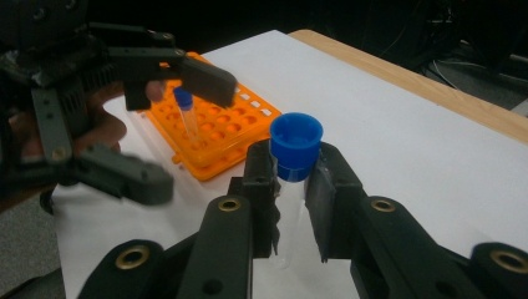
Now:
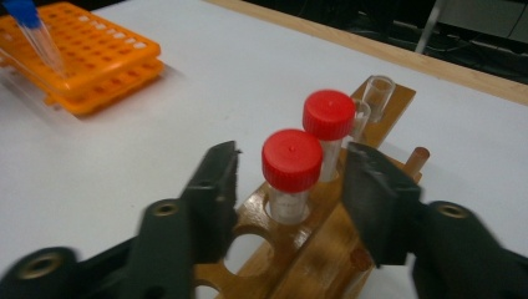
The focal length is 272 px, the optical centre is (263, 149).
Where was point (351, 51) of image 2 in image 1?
[491, 132]
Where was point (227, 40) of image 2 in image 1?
[341, 100]
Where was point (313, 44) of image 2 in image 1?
[440, 116]
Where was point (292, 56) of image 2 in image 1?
[416, 131]
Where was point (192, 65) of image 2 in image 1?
hidden
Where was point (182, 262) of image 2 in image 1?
on the gripper
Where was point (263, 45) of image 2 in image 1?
[381, 111]
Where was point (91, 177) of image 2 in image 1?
hidden
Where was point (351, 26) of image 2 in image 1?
[449, 56]
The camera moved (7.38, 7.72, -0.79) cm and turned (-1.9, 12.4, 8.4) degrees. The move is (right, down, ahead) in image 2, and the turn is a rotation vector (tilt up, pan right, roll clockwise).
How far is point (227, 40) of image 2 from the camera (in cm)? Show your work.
Same point in image 1: (341, 100)
Lens distortion: small
Without the rotation = (341, 100) rotated by (1.9, -12.4, -8.4) degrees = (272, 86)
Shift in y = 86 - 40 = 46 px
Pixels from centre = 86 - 149 = -63 px
Depth = (focal length * move down - pixels from centre * move ahead) / shift = (272 * 7.72 - (-63) * (-0.79)) / 46 = (2099.84 - 49.77) / 46 = 2050.07 / 46 = 44.6 cm
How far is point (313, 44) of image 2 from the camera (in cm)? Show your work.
Same point in image 1: (440, 116)
Lens distortion: small
Without the rotation = (440, 116) rotated by (1.9, -12.4, -8.4) degrees = (360, 92)
Shift in y = 92 - 44 = 48 px
Pixels from centre = 92 - 149 = -57 px
Depth = (focal length * move down - pixels from centre * move ahead) / shift = (272 * 7.72 - (-57) * (-0.79)) / 48 = (2099.84 - 45.03) / 48 = 2054.81 / 48 = 42.8 cm
